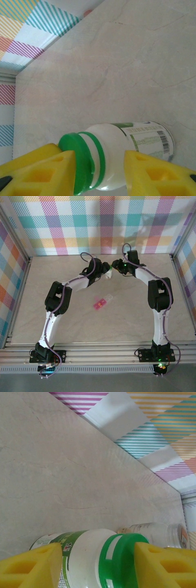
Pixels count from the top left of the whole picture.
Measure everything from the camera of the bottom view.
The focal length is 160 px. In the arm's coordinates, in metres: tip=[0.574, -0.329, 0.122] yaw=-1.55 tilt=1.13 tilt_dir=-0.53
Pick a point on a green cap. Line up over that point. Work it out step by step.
Green cap: pixel (122, 557)
Going straight down, the gripper lands at: (97, 551)
Error right in the image ≈ 0.004 m
Error up in the image ≈ -0.004 m
Image right, in the arm's axes = (cos(yaw), sin(yaw)) = (cos(-1.55), sin(-1.55)) = (0.021, -1.000)
Image up, in the arm's axes = (-sin(yaw), cos(yaw)) = (1.000, 0.021)
Move = error right × image right + error up × image up = 0.004 × (0.021, -1.000) + (-0.004) × (1.000, 0.021) = (-0.004, -0.004) m
Target = tip + move = (0.574, -0.329) + (-0.004, -0.004) = (0.570, -0.333) m
Length of the move = √((-0.004)² + (-0.004)²) = 0.006 m
Lined up to begin with (within 0.02 m)? 0.006 < 0.02, so yes
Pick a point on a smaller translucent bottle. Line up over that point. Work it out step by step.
Smaller translucent bottle: pixel (154, 534)
Going straight down, the gripper lands at: (97, 551)
Error right in the image ≈ 0.140 m
Error up in the image ≈ 0.028 m
Image right, in the arm's axes = (cos(yaw), sin(yaw)) = (cos(-1.55), sin(-1.55)) = (0.021, -1.000)
Image up, in the arm's axes = (-sin(yaw), cos(yaw)) = (1.000, 0.021)
Move = error right × image right + error up × image up = 0.140 × (0.021, -1.000) + 0.028 × (1.000, 0.021) = (0.031, -0.139) m
Target = tip + move = (0.574, -0.329) + (0.031, -0.139) = (0.605, -0.468) m
Length of the move = √(0.031² + (-0.139)²) = 0.142 m
Lined up to begin with (within 0.02 m)? 0.142 ≥ 0.02, so no
